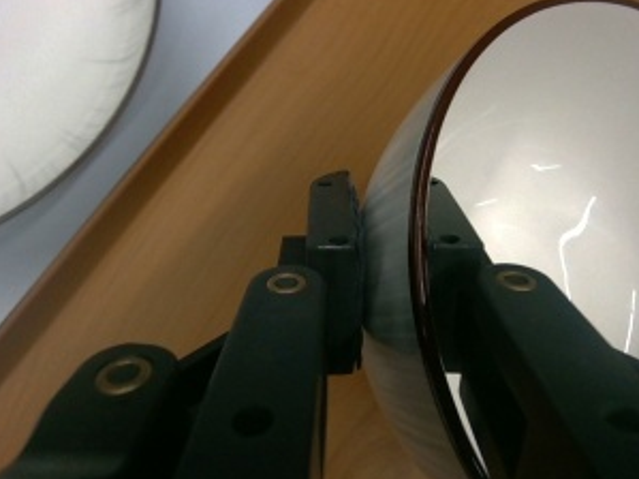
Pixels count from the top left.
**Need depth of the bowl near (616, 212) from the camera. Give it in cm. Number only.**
15

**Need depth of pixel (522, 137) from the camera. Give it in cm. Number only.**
14

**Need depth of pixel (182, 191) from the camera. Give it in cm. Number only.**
17

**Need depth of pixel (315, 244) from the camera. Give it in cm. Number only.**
9

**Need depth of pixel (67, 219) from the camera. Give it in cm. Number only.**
16

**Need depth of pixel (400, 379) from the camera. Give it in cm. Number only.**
8

